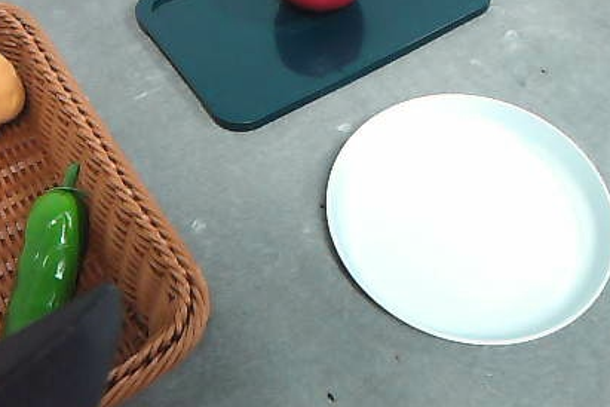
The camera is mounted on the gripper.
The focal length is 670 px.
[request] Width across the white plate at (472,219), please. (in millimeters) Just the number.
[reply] 187
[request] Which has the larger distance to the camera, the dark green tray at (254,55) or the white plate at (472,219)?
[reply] dark green tray
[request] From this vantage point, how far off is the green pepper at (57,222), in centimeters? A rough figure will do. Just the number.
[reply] 38
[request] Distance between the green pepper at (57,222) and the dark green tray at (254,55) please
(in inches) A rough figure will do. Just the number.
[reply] 8
